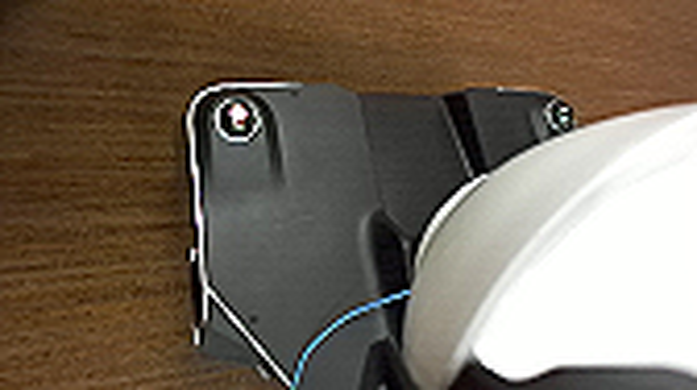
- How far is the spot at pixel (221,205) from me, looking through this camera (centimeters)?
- 43.5 centimeters
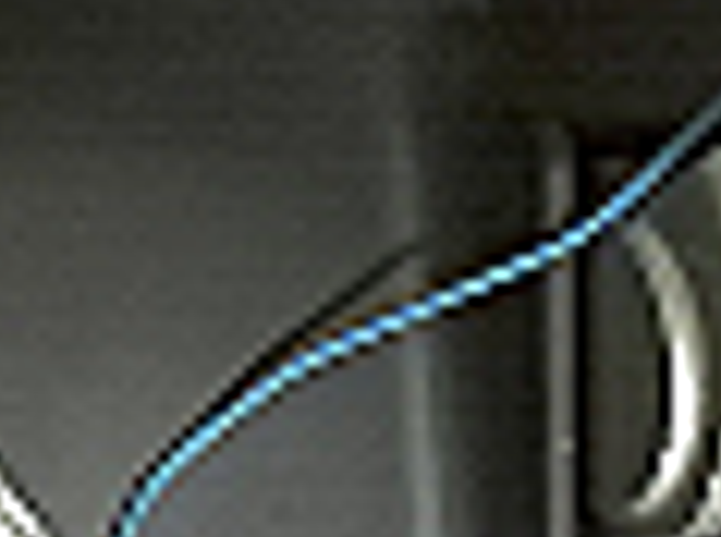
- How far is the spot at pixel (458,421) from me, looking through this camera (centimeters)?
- 37.3 centimeters
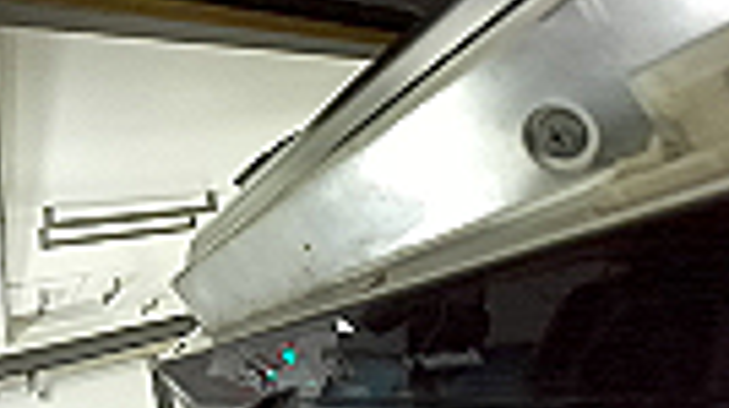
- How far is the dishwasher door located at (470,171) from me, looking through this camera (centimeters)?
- 15.1 centimeters
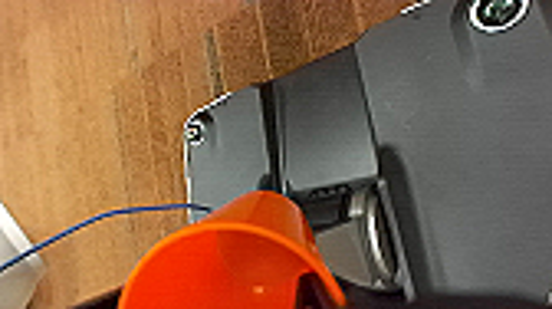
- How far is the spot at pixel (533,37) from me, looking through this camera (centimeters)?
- 35.6 centimeters
